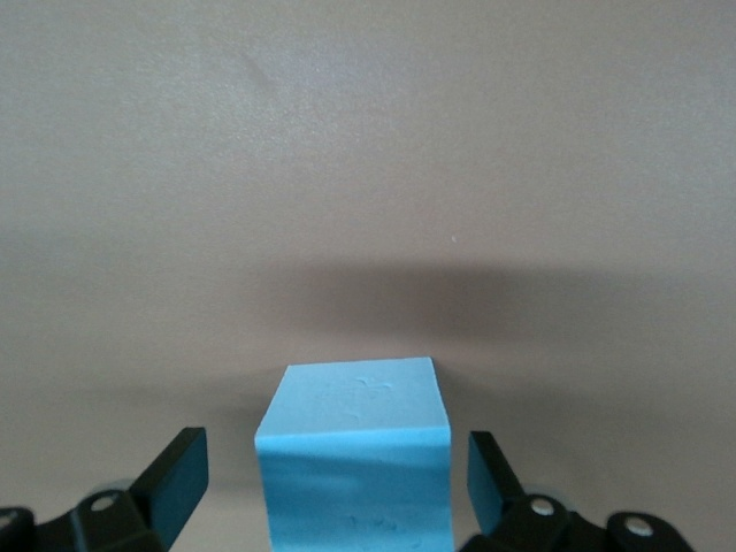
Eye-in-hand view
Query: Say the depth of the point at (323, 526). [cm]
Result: 13.4 cm
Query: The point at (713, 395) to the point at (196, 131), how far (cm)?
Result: 24.6 cm
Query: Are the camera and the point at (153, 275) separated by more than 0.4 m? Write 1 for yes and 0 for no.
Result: 0
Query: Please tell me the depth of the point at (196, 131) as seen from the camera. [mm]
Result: 176 mm
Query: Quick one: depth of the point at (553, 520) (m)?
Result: 0.099 m
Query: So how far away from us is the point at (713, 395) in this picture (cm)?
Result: 19.3 cm
